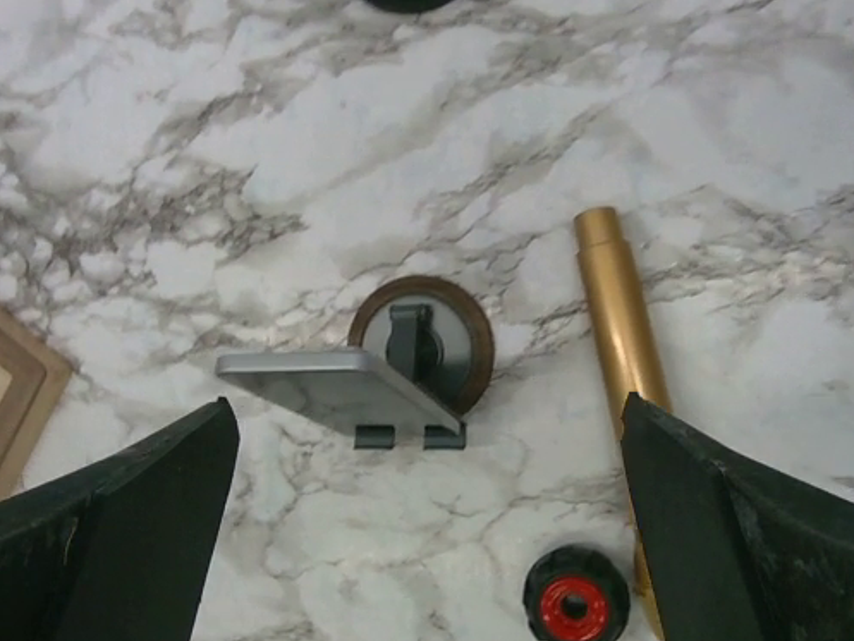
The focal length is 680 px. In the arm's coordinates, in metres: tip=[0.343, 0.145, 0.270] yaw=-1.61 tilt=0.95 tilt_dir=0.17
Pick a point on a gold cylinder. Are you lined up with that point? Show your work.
Gold cylinder: at (631, 366)
Going straight down, the gripper lands at: (569, 379)
Gap right in the picture ≈ 0.037 m
Gap up in the picture ≈ 0.007 m
Picture right, in the arm's axes = (cos(yaw), sin(yaw)) = (cos(-1.61), sin(-1.61)) = (-0.039, -0.999)
Picture up, in the arm's axes = (-sin(yaw), cos(yaw)) = (0.999, -0.039)
Move = gap right * picture right + gap up * picture up = 0.037 * (-0.039, -0.999) + 0.007 * (0.999, -0.039) = (0.006, -0.037) m
Target = tip + move = (0.343, 0.145) + (0.006, -0.037) = (0.349, 0.108) m
Distance to move = sqrt(0.006^2 + (-0.037)^2) = 0.037 m
Lined up (within 0.02 m)? 0.037 >= 0.02, so no
